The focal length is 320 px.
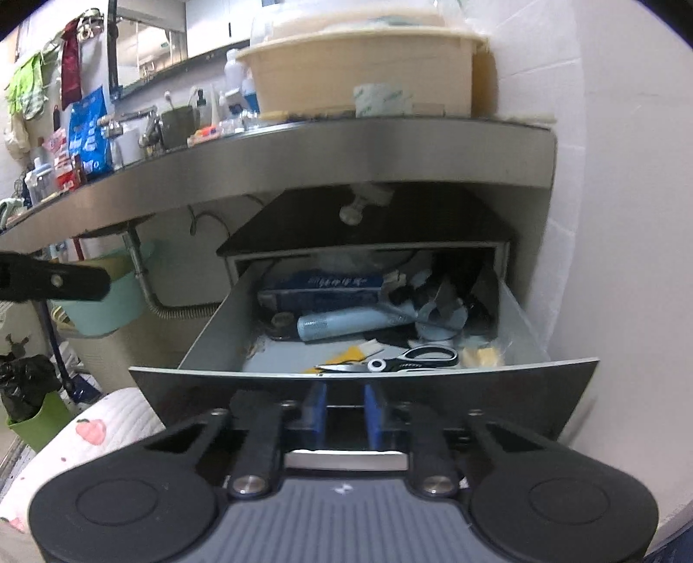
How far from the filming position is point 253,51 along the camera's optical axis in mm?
375

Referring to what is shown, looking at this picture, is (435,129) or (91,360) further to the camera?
(91,360)

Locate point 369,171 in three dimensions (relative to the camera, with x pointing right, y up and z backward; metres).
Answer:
(0.025, 0.154, -0.322)

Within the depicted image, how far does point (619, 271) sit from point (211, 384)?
0.37 metres

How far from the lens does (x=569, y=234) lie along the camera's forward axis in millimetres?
286

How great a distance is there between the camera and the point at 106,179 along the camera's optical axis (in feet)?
1.07

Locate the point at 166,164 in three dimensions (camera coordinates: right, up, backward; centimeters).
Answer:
(-22.0, 18.4, -32.0)

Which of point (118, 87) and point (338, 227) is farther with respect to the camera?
point (118, 87)

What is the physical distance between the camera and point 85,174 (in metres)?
0.66

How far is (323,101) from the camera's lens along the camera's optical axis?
1.478 feet

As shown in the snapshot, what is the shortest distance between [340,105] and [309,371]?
425mm

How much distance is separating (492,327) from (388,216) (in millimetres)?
248

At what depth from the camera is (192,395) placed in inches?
10.47

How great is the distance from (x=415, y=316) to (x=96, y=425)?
0.42 metres

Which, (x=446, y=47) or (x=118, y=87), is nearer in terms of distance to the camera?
(x=446, y=47)

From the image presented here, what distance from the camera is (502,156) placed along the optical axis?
295 mm

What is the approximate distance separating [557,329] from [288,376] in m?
0.31

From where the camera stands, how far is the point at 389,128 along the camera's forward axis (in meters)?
0.29

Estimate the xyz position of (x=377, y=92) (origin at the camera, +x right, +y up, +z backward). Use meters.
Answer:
(0.040, 0.286, -0.341)

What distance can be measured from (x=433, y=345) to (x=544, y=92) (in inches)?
14.80

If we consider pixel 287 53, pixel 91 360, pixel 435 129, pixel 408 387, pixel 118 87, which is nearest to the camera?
pixel 408 387

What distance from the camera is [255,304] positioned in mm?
524

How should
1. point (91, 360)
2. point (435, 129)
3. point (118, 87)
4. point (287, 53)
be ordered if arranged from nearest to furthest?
point (435, 129) < point (287, 53) < point (118, 87) < point (91, 360)
